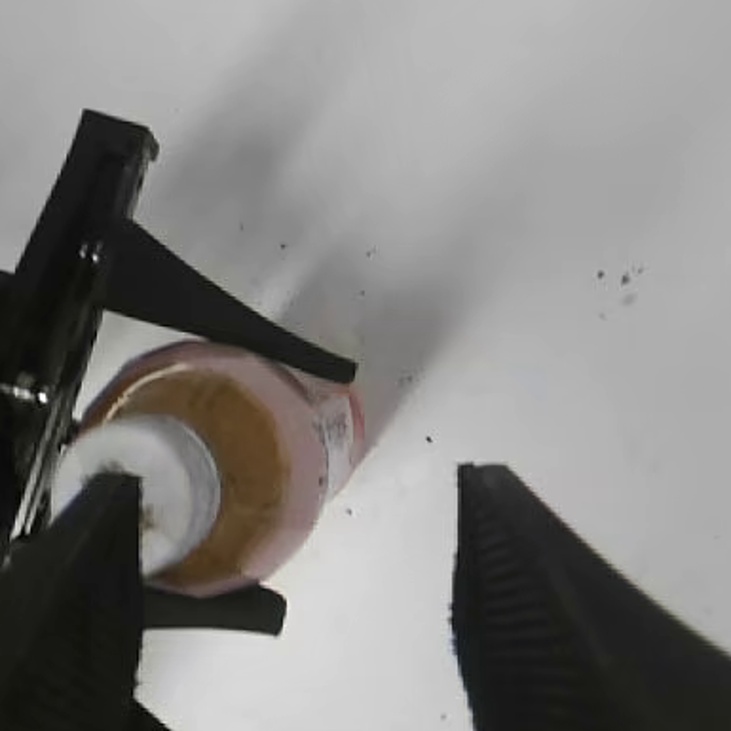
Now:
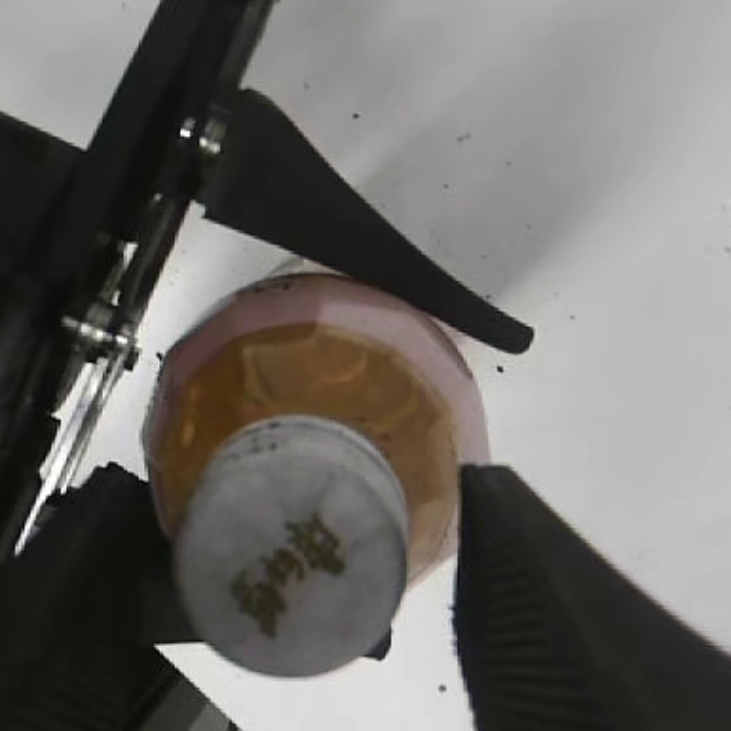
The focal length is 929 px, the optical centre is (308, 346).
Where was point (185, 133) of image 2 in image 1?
[82, 254]
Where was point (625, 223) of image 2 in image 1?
[511, 301]
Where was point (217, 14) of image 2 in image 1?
[104, 174]
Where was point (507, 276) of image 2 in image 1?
[420, 360]
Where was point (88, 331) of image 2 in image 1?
[18, 392]
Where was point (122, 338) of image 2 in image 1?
[44, 396]
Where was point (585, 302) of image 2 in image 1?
[491, 371]
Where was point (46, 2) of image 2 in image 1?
[32, 197]
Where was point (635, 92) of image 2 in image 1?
[498, 197]
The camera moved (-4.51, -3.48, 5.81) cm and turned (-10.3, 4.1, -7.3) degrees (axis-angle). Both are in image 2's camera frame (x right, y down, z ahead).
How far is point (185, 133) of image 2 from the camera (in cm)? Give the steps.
In image 1: (82, 254)
Lens distortion: small
Without the rotation = (82, 254) rotated by (10.3, -4.1, 7.3) degrees = (26, 42)
Shift in x = 26 - 185 = -159 px
Pixels from centre = 26 - 308 = -282 px
Depth = (focal length * move right - pixels from centre * move ahead) / shift = (929 * (-4.51) - (-282) * 5.81) / (-159) = (-4189.79 - (-1638.42)) / (-159) = -2551.37 / (-159) = 16.0 cm
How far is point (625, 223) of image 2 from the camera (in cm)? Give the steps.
In image 1: (511, 301)
Lens distortion: small
Without the rotation = (511, 301) rotated by (10.3, -4.1, 7.3) degrees = (461, 155)
Shift in x = 461 - 625 = -164 px
Pixels from centre = 461 - 308 = 153 px
Depth = (focal length * move right - pixels from centre * move ahead) / shift = (929 * (-4.51) - 153 * 5.81) / (-164) = (-4189.79 - 888.93) / (-164) = -5078.72 / (-164) = 31.0 cm
